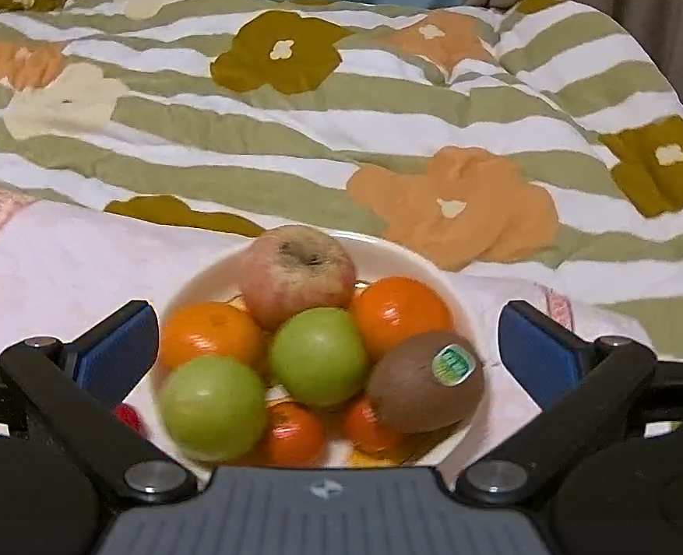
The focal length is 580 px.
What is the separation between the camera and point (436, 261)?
0.681m

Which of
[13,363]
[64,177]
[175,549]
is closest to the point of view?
[175,549]

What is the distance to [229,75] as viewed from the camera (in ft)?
3.172

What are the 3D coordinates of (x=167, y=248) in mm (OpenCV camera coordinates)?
(-133, -20, 432)

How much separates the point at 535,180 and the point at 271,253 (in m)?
0.527

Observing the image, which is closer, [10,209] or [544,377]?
[544,377]

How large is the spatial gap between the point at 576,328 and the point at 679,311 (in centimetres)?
29.0

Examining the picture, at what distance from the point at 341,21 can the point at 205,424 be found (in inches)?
40.37

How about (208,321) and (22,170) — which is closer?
(208,321)

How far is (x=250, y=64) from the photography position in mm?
976

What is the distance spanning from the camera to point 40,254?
425mm

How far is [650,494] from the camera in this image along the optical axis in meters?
0.055

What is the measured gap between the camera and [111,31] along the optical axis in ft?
3.716

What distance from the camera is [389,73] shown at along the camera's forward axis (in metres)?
0.881

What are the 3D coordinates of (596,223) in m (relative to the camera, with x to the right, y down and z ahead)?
(0.328, -0.061, 0.697)

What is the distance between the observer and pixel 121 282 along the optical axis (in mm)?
405

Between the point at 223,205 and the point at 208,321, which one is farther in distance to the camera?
the point at 223,205

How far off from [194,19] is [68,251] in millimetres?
849

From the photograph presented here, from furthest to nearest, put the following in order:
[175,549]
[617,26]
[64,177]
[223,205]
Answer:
[617,26] → [64,177] → [223,205] → [175,549]

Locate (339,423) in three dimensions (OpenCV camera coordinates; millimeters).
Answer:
(-1, 80, 309)

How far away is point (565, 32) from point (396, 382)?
3.122ft

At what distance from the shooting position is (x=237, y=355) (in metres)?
0.310

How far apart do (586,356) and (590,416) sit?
0.091ft
